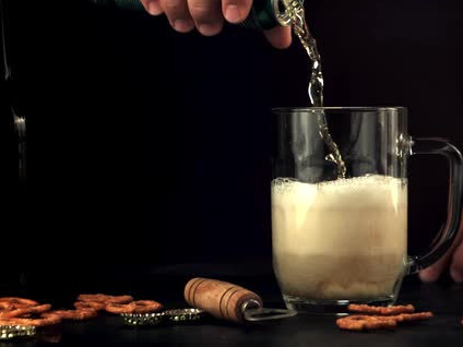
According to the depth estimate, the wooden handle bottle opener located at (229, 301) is one hundred three centimetres from the camera.
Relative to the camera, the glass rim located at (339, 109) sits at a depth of one hundred six centimetres.
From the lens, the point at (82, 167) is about one hundred forty-eight centimetres away.
